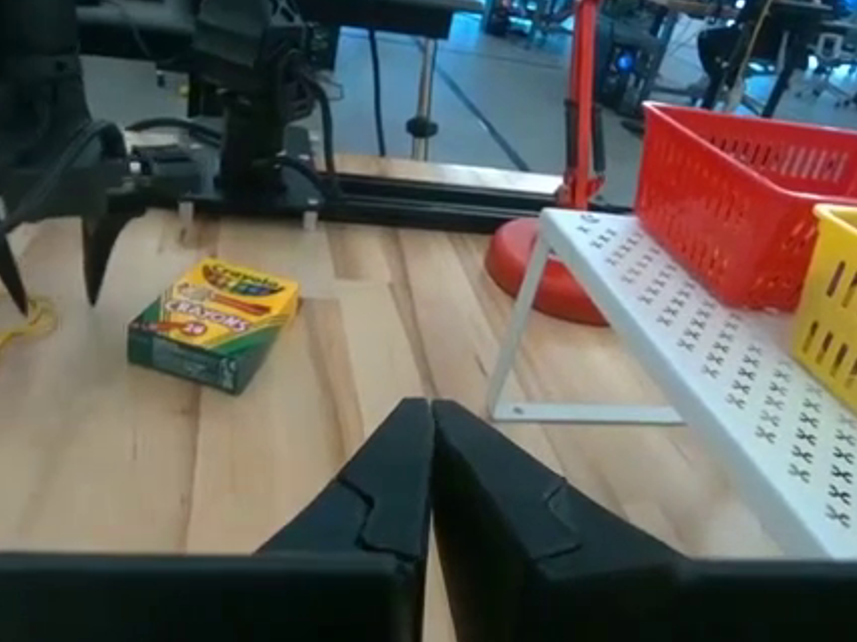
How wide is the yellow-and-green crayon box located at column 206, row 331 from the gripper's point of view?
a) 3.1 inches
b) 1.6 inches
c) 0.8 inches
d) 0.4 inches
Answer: a) 3.1 inches
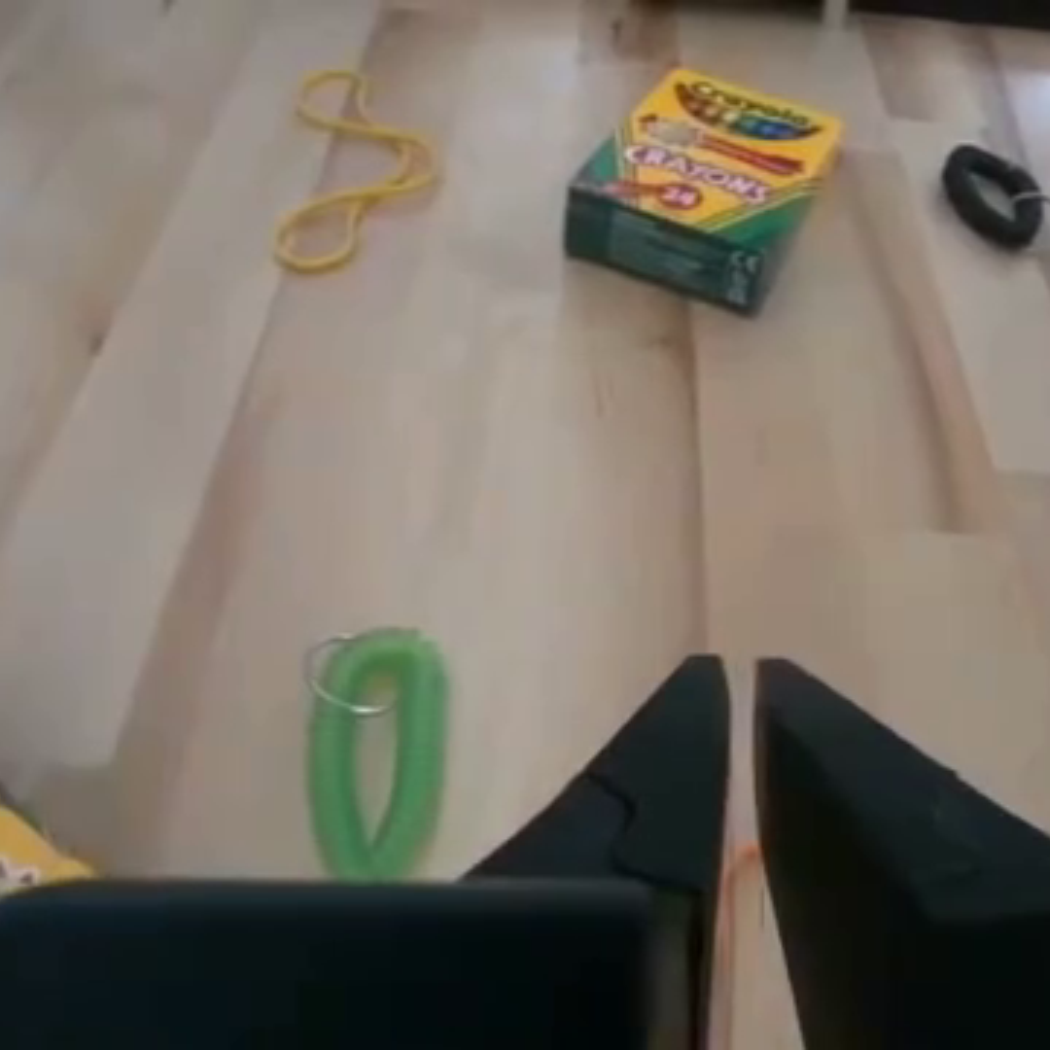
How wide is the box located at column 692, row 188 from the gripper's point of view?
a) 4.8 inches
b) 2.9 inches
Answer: b) 2.9 inches
